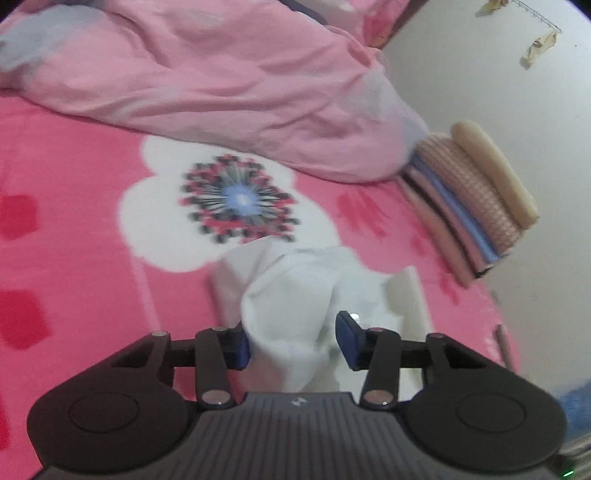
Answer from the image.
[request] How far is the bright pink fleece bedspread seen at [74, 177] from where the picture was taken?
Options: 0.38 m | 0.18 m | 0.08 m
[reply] 0.18 m
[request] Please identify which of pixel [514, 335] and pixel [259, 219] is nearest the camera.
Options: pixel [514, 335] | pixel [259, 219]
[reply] pixel [259, 219]
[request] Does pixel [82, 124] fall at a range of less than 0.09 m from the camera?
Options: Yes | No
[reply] No
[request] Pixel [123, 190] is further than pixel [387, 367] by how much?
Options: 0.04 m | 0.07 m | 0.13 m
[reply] 0.13 m
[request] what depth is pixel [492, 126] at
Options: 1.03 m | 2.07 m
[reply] 1.03 m
